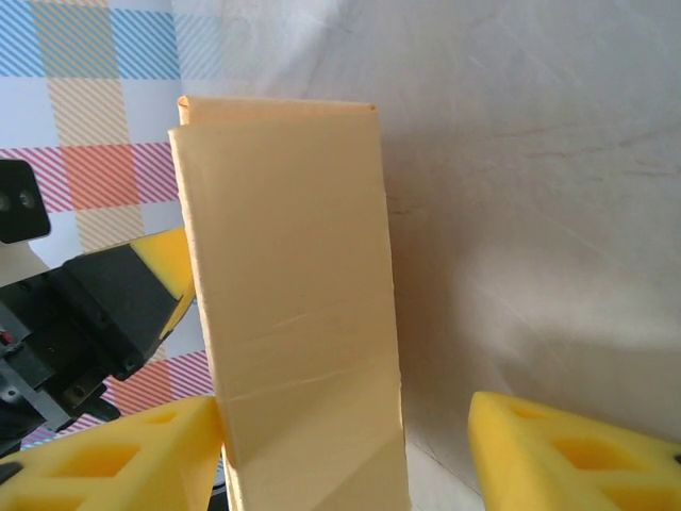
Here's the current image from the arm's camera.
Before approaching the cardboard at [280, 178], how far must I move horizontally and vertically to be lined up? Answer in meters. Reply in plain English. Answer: 0.012 m to the left and 0.050 m up, roughly.
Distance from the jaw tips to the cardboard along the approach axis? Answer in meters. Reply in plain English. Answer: 0.012 m ahead.
